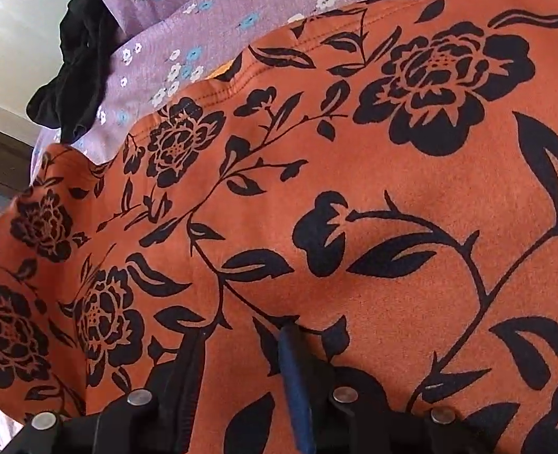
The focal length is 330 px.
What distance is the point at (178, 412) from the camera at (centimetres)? Roughly 7 cm
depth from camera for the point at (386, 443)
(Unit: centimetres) Roughly 6 cm
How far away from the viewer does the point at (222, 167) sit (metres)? Roughly 0.16 m
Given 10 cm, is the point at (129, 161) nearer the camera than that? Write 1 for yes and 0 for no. 0
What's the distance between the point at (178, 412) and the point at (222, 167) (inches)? Roughly 5 in
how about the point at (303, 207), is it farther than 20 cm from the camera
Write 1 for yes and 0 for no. 0
